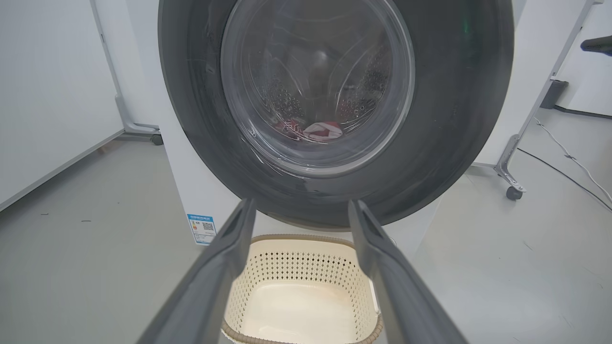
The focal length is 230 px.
[request] Point (441, 222) vs point (397, 47), which is nearer the lens?
[reply] point (397, 47)
[request] Seen from the camera, which is farther off, point (50, 95) or point (440, 82)?
[reply] point (50, 95)
[request] How far do you reckon point (136, 111) is from point (50, 95)?
[reply] 14.0 inches
[request] point (113, 146) or point (268, 284) nearer to camera
[reply] point (268, 284)
[request] Estimate the real-world distance between point (113, 146) and point (268, 284).
[reply] 43.6 inches
[request] Camera distance of point (136, 111)?
[reply] 43.3 inches
